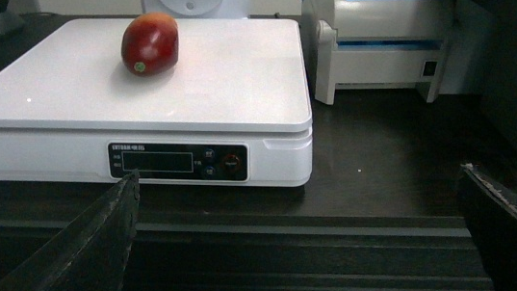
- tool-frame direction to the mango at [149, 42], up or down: down
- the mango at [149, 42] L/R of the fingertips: left
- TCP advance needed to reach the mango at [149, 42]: 297 mm
